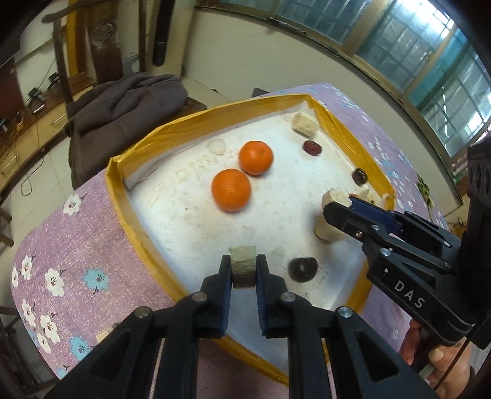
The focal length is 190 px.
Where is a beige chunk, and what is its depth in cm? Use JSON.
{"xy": [243, 265], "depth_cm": 10.7}
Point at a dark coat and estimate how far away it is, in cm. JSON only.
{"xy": [122, 101], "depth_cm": 44.0}
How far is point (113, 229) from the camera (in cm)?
13.2
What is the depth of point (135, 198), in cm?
14.3
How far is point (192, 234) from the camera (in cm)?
14.9
